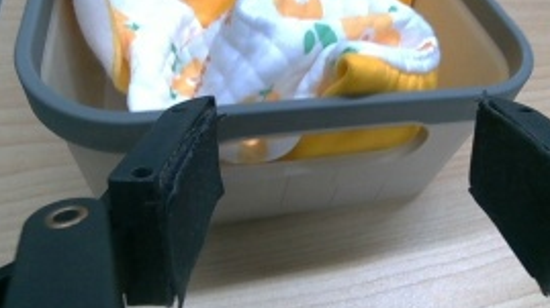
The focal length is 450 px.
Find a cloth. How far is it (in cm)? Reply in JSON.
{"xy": [283, 27], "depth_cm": 15.3}
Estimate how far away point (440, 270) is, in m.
0.208
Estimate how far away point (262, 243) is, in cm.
20.4
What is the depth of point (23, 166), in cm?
21.1
